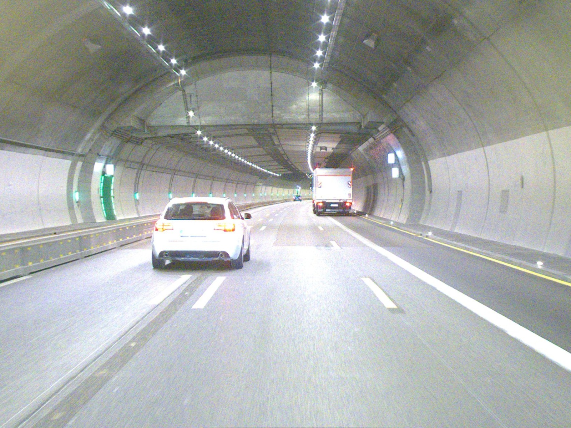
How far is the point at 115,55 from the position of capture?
151 ft

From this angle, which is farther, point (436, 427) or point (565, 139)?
point (565, 139)

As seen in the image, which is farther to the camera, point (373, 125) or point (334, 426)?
point (373, 125)

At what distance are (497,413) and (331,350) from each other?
3.42m

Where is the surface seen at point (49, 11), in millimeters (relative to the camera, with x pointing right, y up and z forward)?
(-6598, 5628, 34277)

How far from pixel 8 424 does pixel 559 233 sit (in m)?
23.6

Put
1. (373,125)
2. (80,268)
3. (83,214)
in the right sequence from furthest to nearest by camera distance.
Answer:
(373,125)
(83,214)
(80,268)

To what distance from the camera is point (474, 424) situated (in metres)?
8.27

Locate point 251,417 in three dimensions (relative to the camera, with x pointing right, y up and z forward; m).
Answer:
(-0.23, -1.37, 8.28)

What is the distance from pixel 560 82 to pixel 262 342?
1712cm

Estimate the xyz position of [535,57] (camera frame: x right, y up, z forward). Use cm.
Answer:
(580, 360, 2833)

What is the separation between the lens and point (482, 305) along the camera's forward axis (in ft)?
55.7

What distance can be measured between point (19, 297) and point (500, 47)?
17.0 m

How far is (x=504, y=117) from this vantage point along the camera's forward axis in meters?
36.3

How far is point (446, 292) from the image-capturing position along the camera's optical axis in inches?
752

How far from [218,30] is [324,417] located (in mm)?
42311

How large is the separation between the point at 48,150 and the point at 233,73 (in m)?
15.5

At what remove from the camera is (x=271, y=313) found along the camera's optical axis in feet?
50.2

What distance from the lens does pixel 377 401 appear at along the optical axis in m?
8.98

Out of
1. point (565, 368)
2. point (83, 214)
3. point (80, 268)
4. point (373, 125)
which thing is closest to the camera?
point (565, 368)

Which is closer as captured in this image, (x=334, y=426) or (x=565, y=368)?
(x=334, y=426)

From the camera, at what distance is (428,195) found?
59.7 metres

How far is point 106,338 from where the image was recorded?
12.7 m
